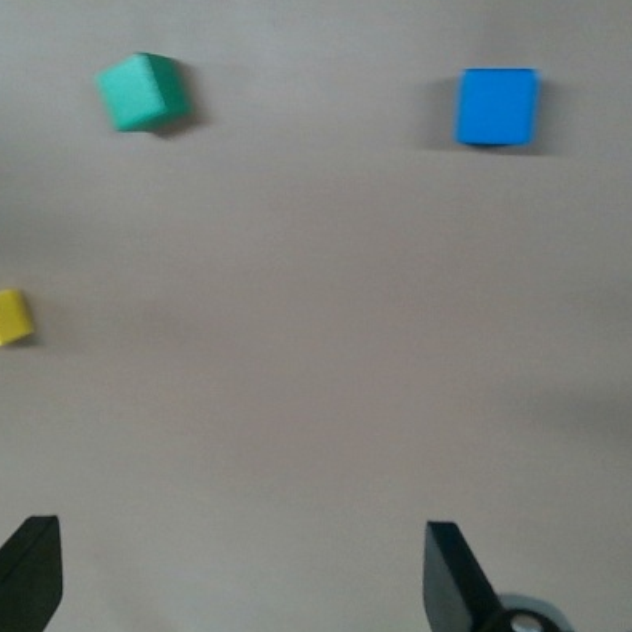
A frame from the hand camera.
If this image were split down the middle into two tiles, which tile would hold the blue cube at (498, 98), left or right?
Options: right | left
Answer: right
Could the gripper sweep through the whole right half of the photo and hit the blue cube at (498, 98)?
Options: yes | no
Answer: yes
